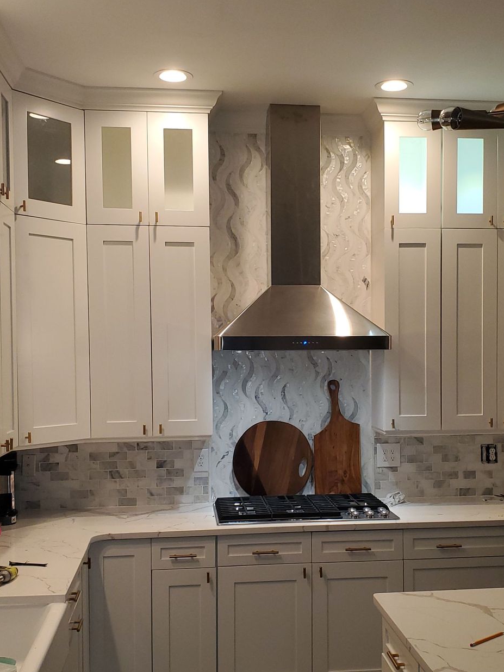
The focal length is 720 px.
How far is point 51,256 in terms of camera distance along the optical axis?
10.9ft

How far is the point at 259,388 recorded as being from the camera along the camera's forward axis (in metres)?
3.81

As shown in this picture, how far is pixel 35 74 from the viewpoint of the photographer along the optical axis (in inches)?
128

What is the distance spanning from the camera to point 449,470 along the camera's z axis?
12.7ft

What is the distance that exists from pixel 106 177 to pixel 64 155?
0.21 metres

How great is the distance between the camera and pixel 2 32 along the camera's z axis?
2838 mm

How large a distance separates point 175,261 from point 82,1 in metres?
1.22

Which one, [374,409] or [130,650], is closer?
[130,650]

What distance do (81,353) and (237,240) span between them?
1013 mm

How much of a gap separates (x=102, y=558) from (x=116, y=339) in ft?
3.31

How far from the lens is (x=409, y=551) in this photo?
3.31 metres

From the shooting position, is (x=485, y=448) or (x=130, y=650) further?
(x=485, y=448)

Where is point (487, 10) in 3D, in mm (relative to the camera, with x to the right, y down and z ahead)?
(850, -1167, 2664)

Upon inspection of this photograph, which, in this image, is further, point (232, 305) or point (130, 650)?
point (232, 305)

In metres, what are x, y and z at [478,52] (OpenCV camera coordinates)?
(0.94, -1.16, 3.04)

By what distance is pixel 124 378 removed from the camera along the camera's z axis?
344cm

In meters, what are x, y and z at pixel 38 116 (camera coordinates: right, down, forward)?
(-0.95, -0.97, 3.32)

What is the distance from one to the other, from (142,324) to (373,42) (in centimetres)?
158

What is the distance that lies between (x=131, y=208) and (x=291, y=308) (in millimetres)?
892

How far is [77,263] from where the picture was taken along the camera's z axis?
3415mm

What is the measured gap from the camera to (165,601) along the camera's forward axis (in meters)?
3.19
